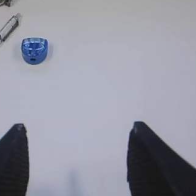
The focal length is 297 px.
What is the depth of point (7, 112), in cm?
37.6
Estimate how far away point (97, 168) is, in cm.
33.3
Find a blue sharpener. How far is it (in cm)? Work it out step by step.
Position in the image: (34, 50)
Edges: (21, 50), (47, 50)
Size in the image = 47 − 21 = 26 px
True size ≈ 3.6 cm
Depth = focal length × true size ÷ size in the image = 297 × 3.6 ÷ 26 = 41.1 cm
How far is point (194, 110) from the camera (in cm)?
38.0
